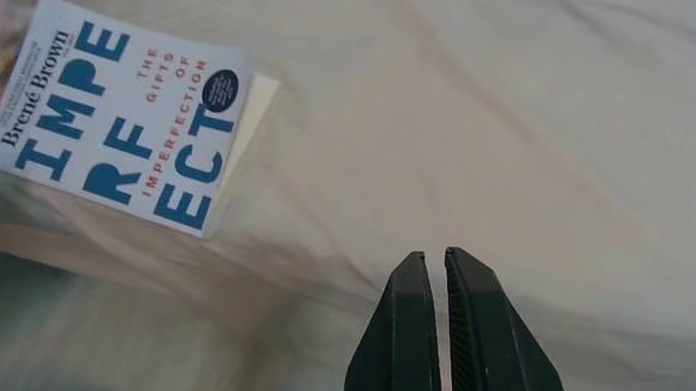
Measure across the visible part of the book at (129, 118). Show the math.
Real size ≈ 13.9 cm
Edge pixels: (101, 202), (159, 33)
Size in pixels = √((159 − 101)² + (202 − 33)²) = 179 px
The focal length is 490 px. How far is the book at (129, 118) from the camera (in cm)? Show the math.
Distance from the camera = focal length × real size / size in pixels = 490 × 13.9 / 179 = 38.1 cm
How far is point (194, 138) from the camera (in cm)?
35.9
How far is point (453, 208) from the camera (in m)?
0.361
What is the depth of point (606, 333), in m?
0.344
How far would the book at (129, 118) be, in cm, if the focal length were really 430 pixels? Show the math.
Distance from the camera = focal length × real size / size in pixels = 430 × 13.9 / 179 = 33.4 cm
